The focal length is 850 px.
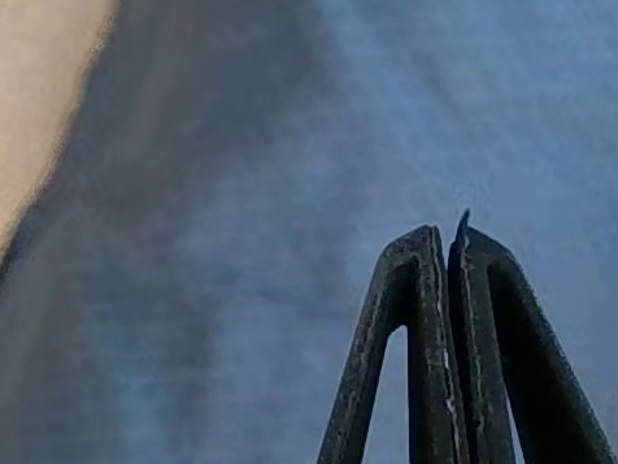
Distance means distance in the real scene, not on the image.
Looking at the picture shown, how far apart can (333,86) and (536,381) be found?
141 millimetres

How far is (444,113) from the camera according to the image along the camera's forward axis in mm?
225

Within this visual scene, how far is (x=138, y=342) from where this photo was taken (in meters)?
0.228

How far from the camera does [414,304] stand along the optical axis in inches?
4.27

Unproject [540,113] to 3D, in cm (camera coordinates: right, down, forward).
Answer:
(6.4, -3.3, 23.2)

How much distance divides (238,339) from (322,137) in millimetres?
58

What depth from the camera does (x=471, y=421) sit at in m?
0.089

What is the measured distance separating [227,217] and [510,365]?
0.443 ft

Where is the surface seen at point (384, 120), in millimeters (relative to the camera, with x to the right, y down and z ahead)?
(20, -29, 223)

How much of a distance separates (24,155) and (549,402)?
2.189ft

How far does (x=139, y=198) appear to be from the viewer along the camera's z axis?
240 millimetres

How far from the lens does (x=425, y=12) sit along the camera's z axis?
225 millimetres

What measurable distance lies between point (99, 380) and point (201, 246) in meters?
0.046

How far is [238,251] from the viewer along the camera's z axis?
0.736 ft

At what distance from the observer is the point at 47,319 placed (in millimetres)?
248

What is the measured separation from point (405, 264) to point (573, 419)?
0.107ft

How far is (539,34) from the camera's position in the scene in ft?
0.760

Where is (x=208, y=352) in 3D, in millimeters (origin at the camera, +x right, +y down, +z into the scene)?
(-27, 32, 222)
